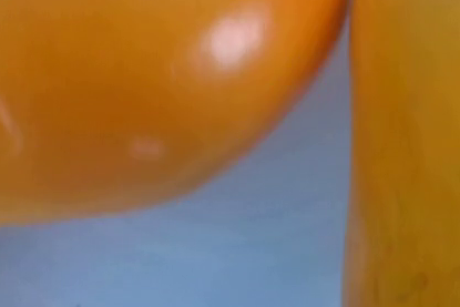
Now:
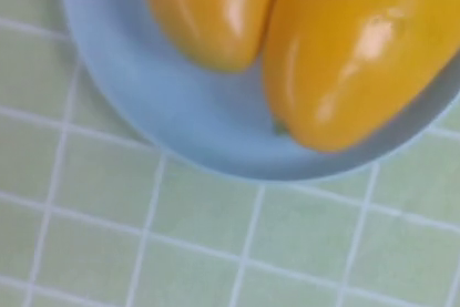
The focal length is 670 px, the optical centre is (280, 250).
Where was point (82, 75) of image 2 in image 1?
out of view
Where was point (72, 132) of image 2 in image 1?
out of view
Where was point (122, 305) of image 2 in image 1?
out of view
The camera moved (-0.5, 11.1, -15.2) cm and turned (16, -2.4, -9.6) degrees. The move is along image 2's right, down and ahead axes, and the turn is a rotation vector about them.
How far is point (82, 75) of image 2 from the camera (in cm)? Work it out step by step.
In image 1: out of view, so can't triangulate
Estimated depth ≈ 32.7 cm
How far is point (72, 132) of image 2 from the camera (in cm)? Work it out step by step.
In image 1: out of view, so can't triangulate
Estimated depth ≈ 32.9 cm
